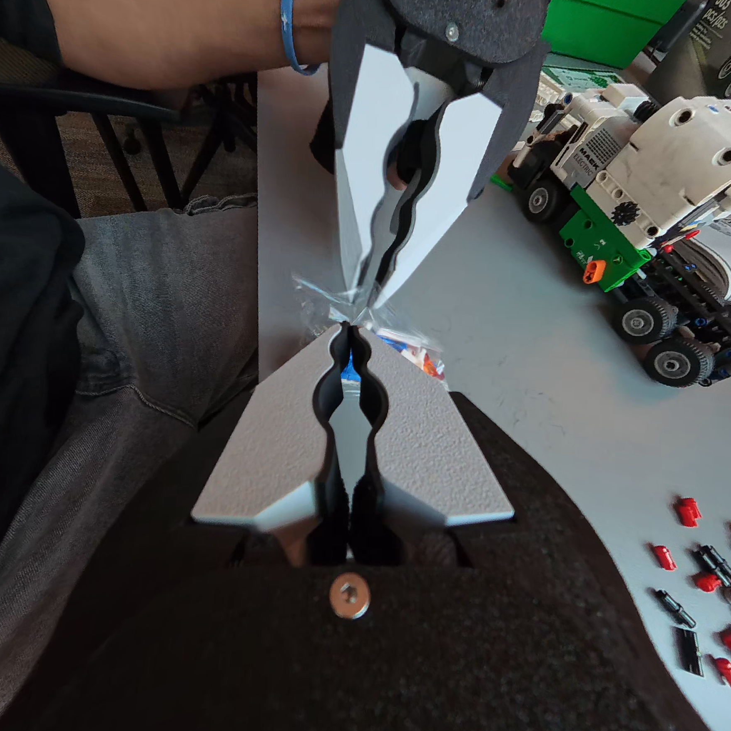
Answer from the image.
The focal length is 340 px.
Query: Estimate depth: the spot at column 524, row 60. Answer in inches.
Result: It's roughly 5.8 inches from the lens.
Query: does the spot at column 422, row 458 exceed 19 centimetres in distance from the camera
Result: Nope.
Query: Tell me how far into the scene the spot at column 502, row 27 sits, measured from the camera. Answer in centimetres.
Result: Close to 13.9 centimetres.
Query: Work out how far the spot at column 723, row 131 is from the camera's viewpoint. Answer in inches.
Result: Estimated at 7.0 inches.
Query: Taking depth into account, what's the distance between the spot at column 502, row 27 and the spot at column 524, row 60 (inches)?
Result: About 0.6 inches, straight-line.
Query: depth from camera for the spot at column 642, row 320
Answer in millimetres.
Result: Depth: 223 millimetres.
